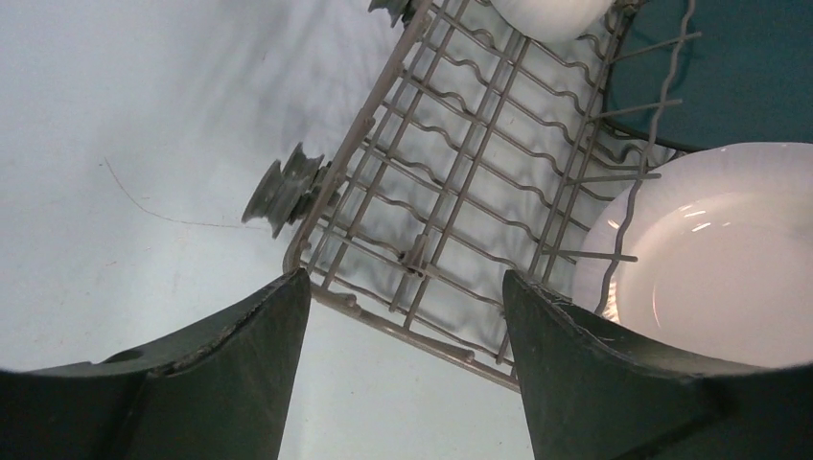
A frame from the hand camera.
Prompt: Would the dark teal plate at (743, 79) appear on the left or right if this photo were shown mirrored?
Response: Left.

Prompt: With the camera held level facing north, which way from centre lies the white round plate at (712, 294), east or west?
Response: East.

